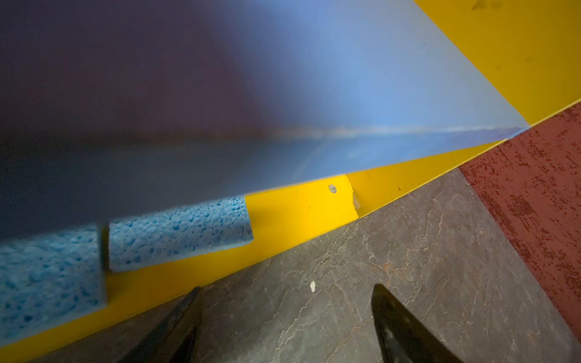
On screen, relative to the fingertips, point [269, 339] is lower.
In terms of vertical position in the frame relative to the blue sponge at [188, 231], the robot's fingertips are further down.
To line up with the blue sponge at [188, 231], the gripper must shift left.
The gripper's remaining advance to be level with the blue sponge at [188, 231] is 3.3 cm.
